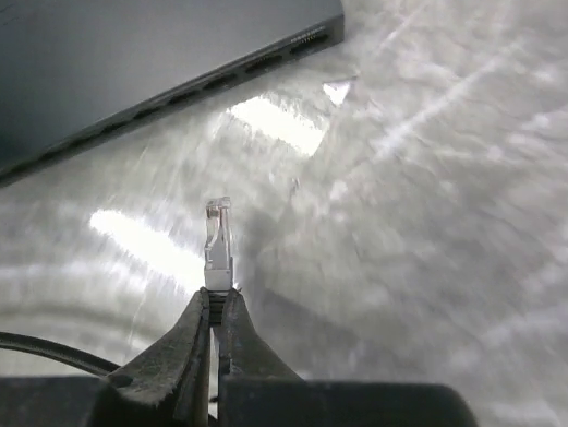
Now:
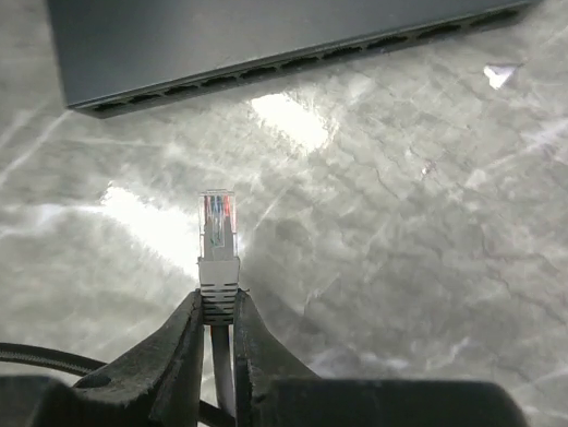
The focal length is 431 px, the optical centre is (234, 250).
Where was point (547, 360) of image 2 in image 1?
[440, 353]
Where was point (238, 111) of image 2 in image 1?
[115, 163]
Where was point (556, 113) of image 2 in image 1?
[397, 117]
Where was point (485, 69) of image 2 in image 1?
[324, 87]
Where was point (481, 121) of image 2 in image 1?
[331, 136]
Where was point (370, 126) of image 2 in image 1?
[232, 156]
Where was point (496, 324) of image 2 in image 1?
[386, 326]
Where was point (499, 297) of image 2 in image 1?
[382, 299]
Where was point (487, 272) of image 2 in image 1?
[367, 277]
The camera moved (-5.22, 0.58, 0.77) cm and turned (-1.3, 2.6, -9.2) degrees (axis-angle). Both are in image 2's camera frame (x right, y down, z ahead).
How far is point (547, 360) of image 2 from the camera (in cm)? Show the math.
Match in image 1: (440, 353)
Lens distortion: small
Corrected for the turn = (440, 353) rotated by (1.3, -2.6, 9.2) degrees = (398, 370)
Shift in x = 398 - 547 = -149 px
Pixels from centre = 398 - 234 = 164 px
Depth = (focal length × move right - pixels from centre × move ahead) / shift = (431 × (-5.22) - 164 × 0.77) / (-149) = (-2249.82 - 126.28) / (-149) = -2376.1 / (-149) = 15.9 cm
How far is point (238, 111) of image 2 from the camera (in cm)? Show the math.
Match in image 1: (115, 163)
Lens distortion: small
Corrected for the turn = (115, 163) rotated by (1.3, -2.6, 9.2) degrees = (110, 132)
Shift in x = 110 - 238 = -128 px
Pixels from centre = 110 - 234 = -124 px
Depth = (focal length × move right - pixels from centre × move ahead) / shift = (431 × (-5.22) - (-124) × 0.77) / (-128) = (-2249.82 - (-95.48)) / (-128) = -2154.34 / (-128) = 16.8 cm
